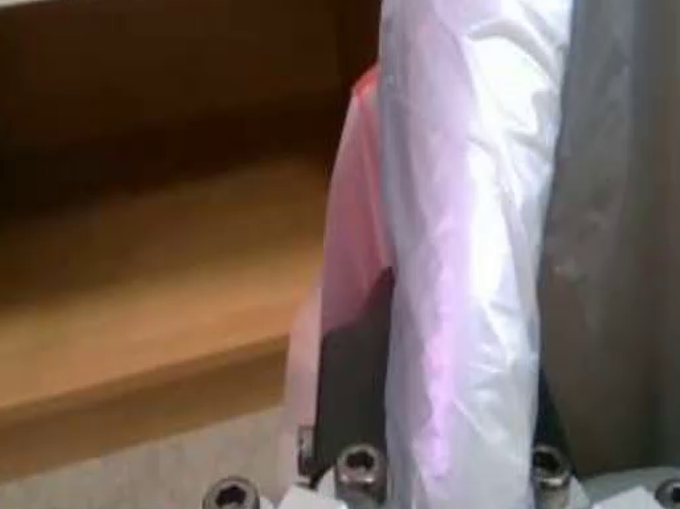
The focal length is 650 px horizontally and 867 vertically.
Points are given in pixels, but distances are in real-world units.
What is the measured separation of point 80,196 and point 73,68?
0.115 metres

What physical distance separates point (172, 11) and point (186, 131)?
9.3cm

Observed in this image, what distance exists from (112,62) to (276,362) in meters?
0.330

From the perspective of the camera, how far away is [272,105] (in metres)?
0.740

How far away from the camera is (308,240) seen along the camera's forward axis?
0.578 meters

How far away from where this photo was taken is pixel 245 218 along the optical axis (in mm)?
603

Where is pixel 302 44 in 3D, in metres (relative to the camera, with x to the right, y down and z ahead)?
(-0.041, -0.174, 0.728)

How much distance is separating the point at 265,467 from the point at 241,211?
0.189 m

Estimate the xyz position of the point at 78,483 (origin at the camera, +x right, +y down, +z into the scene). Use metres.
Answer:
(-0.204, 0.134, 0.504)

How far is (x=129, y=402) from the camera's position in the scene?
50.2 centimetres

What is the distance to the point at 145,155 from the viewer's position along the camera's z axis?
678mm

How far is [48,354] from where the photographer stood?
0.495 m

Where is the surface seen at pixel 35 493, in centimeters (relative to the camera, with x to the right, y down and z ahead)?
(-23.7, 14.0, 50.0)

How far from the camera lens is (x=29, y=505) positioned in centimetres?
49.3

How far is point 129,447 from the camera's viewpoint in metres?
0.523

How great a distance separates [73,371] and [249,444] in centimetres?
14.0

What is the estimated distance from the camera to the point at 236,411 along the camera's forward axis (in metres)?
0.534

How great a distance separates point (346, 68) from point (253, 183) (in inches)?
6.37
